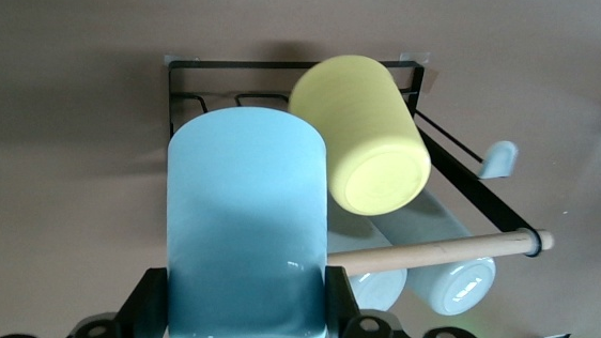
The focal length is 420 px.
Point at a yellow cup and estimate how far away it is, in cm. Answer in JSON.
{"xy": [347, 96], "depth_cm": 25.4}
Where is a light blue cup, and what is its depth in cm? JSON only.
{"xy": [246, 167], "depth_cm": 15.2}
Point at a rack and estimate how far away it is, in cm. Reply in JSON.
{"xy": [518, 236], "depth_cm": 26.6}
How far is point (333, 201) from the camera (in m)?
0.301
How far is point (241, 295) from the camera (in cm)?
13.7
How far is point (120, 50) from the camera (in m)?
0.323
